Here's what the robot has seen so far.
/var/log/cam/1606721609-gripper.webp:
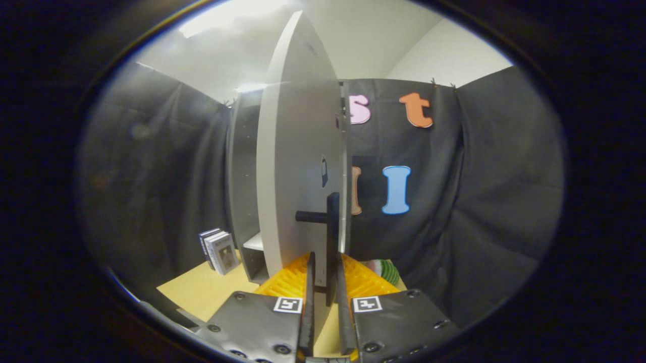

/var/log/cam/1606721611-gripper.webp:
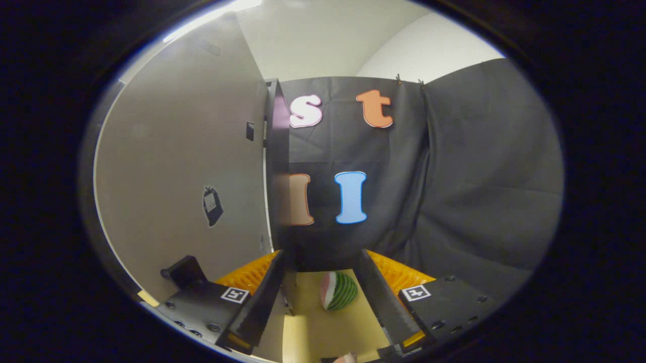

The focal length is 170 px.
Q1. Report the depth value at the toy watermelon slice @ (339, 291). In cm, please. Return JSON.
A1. {"value_cm": 60.0}

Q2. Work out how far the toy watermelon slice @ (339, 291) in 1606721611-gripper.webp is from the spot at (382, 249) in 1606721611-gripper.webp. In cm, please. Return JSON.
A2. {"value_cm": 39.3}

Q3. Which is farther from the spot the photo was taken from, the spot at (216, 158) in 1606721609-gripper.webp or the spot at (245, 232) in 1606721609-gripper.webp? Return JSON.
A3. {"value": "spot at (216, 158) in 1606721609-gripper.webp"}

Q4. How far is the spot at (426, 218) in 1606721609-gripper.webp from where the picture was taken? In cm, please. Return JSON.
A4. {"value_cm": 87.6}

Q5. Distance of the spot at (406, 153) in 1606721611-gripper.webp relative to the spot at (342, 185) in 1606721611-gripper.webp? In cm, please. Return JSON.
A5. {"value_cm": 37.4}

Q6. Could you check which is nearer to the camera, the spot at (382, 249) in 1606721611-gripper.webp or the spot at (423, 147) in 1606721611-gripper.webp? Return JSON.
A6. {"value": "spot at (423, 147) in 1606721611-gripper.webp"}

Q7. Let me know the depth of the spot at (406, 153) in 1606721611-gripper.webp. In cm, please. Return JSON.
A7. {"value_cm": 74.2}

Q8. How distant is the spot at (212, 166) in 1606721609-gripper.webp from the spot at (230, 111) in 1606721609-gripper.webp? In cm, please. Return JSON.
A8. {"value_cm": 54.8}

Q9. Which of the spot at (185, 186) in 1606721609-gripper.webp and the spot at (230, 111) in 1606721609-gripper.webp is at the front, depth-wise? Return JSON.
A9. {"value": "spot at (185, 186) in 1606721609-gripper.webp"}

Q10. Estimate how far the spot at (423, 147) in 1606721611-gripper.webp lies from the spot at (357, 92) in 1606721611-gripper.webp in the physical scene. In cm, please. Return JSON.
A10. {"value_cm": 48.7}

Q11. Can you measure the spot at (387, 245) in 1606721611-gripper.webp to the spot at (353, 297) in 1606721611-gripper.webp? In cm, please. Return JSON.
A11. {"value_cm": 40.7}

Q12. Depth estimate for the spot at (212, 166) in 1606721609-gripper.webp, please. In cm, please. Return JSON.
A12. {"value_cm": 96.5}

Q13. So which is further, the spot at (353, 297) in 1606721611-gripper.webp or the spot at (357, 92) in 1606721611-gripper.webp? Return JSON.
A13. {"value": "spot at (357, 92) in 1606721611-gripper.webp"}

